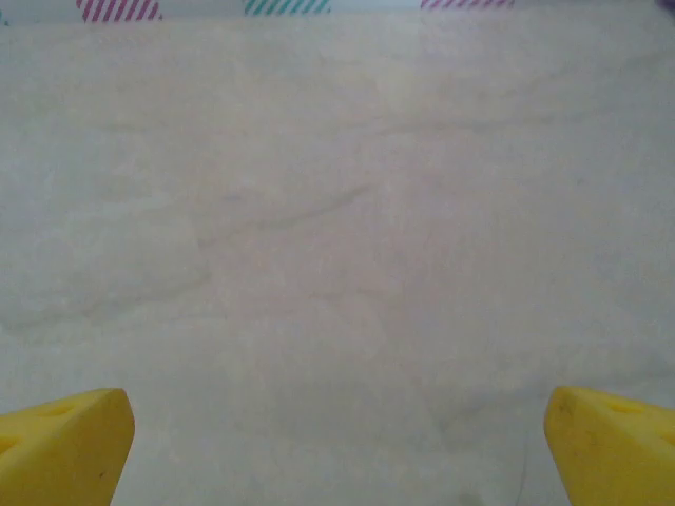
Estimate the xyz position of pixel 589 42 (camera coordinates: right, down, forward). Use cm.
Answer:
(19.6, -16.2, 31.4)

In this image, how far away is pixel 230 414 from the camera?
0.497ft

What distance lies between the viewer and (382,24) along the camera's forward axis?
0.359 metres

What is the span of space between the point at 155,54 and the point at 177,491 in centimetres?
34.5

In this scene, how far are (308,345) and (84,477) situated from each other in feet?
0.321

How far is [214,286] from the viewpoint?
0.190 metres

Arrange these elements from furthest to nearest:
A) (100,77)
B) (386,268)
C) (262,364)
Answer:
(100,77) > (386,268) > (262,364)

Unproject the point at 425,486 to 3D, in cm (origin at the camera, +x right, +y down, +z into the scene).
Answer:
(3.0, 7.5, 13.3)

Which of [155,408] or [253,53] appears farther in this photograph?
[253,53]

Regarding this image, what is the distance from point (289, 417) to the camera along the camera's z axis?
149 mm

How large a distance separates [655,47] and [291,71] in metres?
0.269

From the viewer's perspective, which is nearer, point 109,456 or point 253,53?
point 109,456

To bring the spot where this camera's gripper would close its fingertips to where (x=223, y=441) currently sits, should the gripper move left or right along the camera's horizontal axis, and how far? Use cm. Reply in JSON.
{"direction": "left", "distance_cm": 4.0}

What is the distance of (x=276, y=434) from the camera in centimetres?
14.6

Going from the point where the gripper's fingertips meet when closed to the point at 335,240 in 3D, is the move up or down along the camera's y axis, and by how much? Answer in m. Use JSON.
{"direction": "up", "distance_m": 0.042}

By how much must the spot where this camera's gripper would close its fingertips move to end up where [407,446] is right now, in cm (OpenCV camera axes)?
(2.4, 3.1, 4.8)

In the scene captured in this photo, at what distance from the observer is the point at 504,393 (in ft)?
0.492

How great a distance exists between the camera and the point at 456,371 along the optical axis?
6.16 inches

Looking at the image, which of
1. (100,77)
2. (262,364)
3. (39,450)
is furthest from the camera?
(100,77)

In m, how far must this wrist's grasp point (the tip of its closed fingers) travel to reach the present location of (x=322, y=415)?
0.061

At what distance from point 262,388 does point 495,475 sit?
86mm

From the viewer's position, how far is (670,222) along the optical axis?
7.71 inches

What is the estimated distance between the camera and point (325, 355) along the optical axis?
0.164m

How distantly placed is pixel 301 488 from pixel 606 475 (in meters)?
0.093

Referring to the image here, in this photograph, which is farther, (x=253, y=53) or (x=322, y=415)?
(x=253, y=53)

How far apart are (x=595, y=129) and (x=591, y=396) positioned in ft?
0.723

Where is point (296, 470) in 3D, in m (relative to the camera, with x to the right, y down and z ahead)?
(-0.012, 0.073, 0.138)
